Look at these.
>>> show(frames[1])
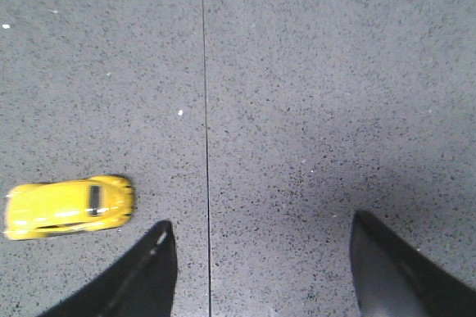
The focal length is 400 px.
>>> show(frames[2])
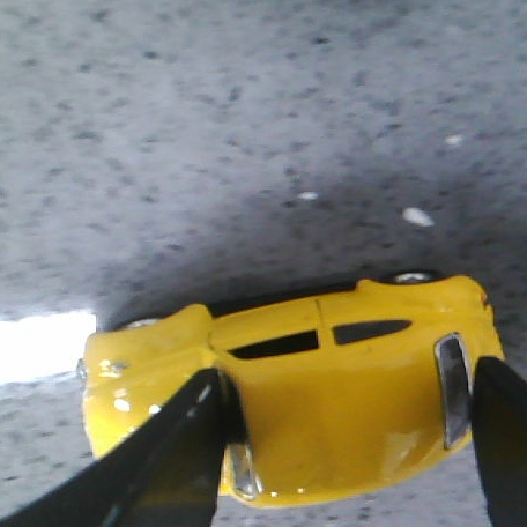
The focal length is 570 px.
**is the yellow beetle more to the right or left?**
Right.

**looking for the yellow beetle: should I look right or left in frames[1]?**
Left.

